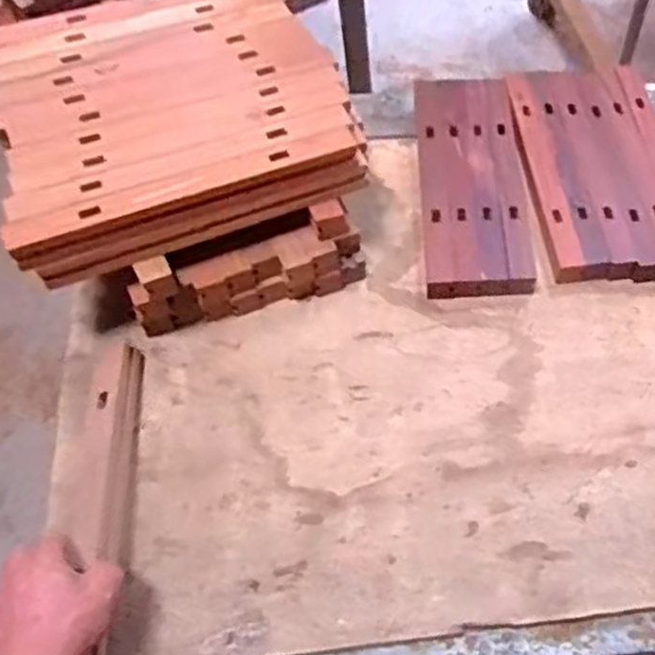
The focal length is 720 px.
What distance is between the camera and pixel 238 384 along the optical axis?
766 millimetres

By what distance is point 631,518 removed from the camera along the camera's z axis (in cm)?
63.7

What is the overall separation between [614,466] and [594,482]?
27mm

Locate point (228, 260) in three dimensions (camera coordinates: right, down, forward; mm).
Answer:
(-95, -64, 781)

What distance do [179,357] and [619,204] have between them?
0.52 metres

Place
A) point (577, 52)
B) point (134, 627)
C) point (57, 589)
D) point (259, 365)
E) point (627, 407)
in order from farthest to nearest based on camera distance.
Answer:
point (577, 52) > point (259, 365) > point (627, 407) > point (134, 627) > point (57, 589)

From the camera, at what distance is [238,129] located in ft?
2.51

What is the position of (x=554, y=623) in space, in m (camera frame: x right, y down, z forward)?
(0.201, 0.264, 0.596)

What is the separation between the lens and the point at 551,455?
2.251ft

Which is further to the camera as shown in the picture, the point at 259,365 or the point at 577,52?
the point at 577,52

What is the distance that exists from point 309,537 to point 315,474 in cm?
6.4

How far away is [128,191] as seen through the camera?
724 millimetres

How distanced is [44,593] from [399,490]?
30.6 centimetres

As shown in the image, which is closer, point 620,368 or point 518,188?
point 620,368

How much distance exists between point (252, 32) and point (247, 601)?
589 mm

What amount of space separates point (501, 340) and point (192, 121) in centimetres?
37.5

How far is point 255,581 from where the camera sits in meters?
0.65

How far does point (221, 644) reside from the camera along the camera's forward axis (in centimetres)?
62.3

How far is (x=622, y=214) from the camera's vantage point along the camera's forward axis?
2.650 feet

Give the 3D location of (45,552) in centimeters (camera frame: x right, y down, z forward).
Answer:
(-21.5, 17.7, 58.9)

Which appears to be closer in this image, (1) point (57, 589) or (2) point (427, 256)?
(1) point (57, 589)

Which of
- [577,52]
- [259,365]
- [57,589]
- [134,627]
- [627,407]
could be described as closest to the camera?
[57,589]

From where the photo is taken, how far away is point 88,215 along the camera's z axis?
0.70 m
